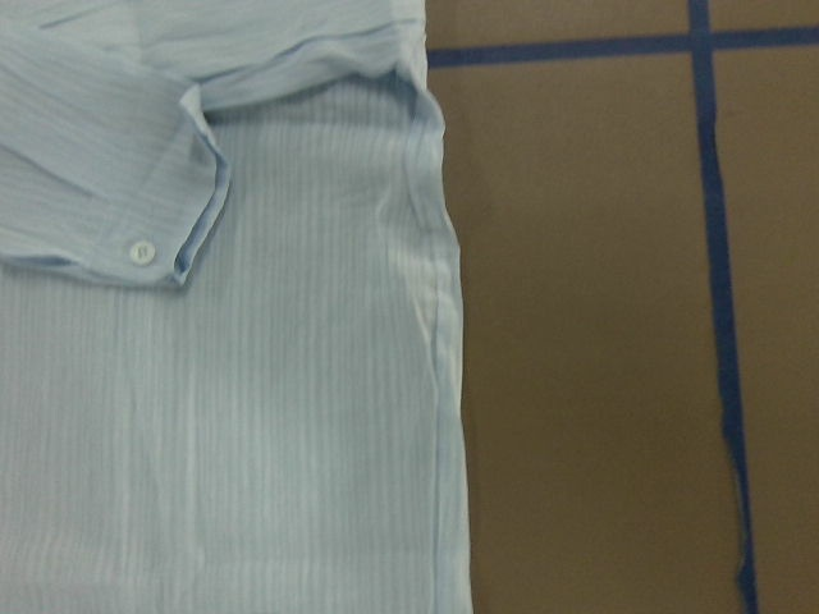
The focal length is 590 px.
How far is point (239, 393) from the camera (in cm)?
28.7
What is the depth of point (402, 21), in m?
0.301
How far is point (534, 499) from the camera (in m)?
0.272
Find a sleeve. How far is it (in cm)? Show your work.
Position in the image: (115, 172)
Endpoints: (114, 54), (114, 283)
Apparent span = 283 - 54 = 229 px
Physical span ≈ 12.3 cm
Distance = focal length × physical span / apparent span = 590 × 12.3 / 229 = 31.7 cm
